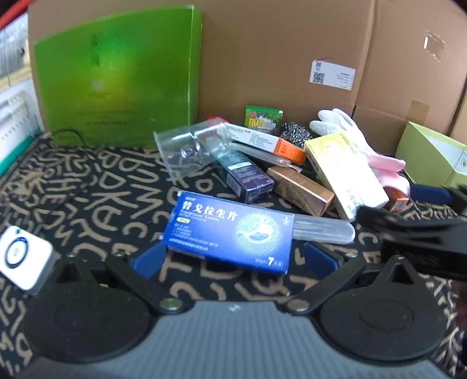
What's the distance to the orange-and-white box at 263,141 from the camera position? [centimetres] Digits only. 25
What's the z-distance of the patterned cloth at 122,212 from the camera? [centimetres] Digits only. 21
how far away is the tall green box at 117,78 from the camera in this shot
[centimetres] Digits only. 23
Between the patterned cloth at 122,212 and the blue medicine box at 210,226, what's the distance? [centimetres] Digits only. 10
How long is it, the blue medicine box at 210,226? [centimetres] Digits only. 11
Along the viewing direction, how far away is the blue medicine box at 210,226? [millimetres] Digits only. 183
